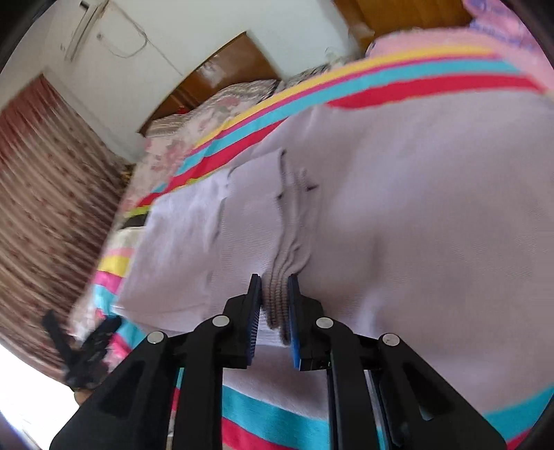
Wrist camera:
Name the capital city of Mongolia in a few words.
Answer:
Ulaanbaatar
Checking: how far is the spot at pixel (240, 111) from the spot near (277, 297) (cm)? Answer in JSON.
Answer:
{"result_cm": 124.1}
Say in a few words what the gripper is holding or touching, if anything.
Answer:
A fold of greyish-mauve fabric
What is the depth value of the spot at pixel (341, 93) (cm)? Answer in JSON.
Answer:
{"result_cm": 26.7}
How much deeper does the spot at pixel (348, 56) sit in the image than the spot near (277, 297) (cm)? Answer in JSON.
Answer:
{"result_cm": 84.8}
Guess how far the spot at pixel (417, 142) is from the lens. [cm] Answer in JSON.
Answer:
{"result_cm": 12.7}
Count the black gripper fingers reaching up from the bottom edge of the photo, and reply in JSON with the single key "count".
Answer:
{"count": 2}
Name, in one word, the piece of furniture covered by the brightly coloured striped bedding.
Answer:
Bed
